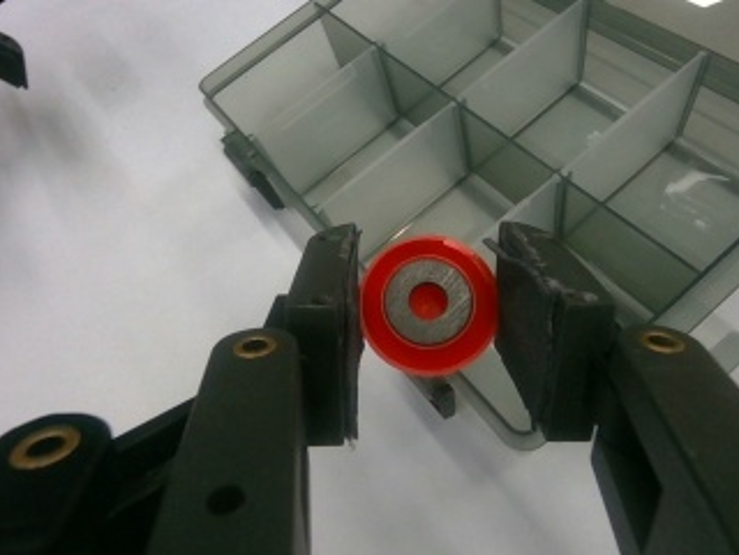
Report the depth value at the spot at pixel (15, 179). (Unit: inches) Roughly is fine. 12 inches
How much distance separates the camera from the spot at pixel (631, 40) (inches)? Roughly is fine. 7 inches
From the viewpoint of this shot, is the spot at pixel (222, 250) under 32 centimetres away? yes
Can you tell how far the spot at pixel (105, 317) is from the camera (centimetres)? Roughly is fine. 23 centimetres
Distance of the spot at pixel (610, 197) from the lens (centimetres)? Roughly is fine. 19 centimetres
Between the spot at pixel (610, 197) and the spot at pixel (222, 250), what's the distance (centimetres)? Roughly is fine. 16 centimetres
